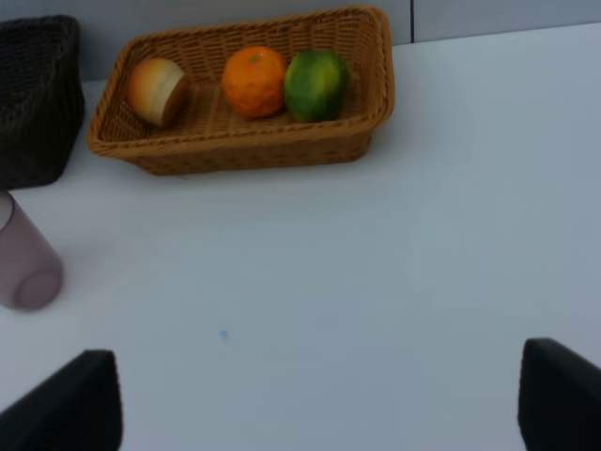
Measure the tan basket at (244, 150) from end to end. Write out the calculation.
Physical span ≈ 30.8 cm
Edge pixels: (94, 112), (394, 79)
Apparent span = √((394 − 94)² + (112 − 79)²) = 302 px
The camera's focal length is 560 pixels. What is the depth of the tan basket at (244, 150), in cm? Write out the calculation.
Distance from the camera = focal length × physical span / apparent span = 560 × 30.8 / 302 = 57.1 cm
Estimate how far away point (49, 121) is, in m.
0.598
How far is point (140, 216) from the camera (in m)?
0.567
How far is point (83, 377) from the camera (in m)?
0.104
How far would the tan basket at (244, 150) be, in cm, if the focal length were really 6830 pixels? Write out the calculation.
Distance from the camera = focal length × physical span / apparent span = 6830 × 30.8 / 302 = 696.6 cm
